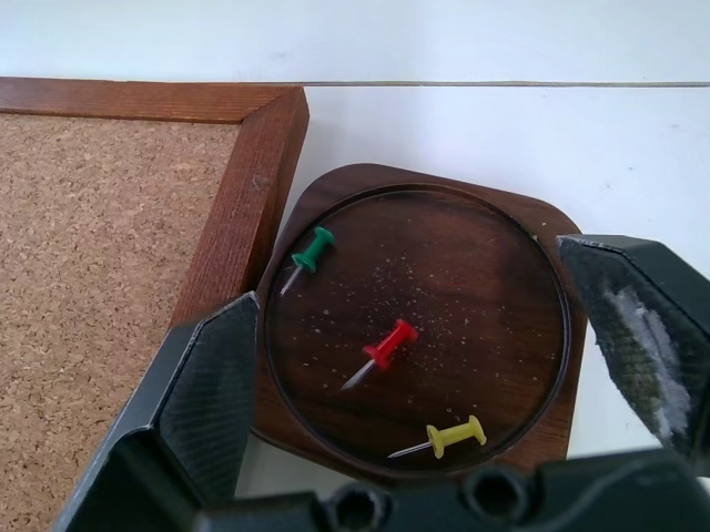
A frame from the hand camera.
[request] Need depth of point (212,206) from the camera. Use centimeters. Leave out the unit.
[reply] 15.5
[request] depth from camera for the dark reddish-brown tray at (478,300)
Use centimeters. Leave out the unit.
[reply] 14.3
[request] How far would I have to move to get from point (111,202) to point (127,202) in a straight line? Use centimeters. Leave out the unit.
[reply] 0.6
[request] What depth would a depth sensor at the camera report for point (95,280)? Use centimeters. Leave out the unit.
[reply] 14.7
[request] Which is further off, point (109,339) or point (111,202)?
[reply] point (111,202)
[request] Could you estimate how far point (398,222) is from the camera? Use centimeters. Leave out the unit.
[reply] 15.5
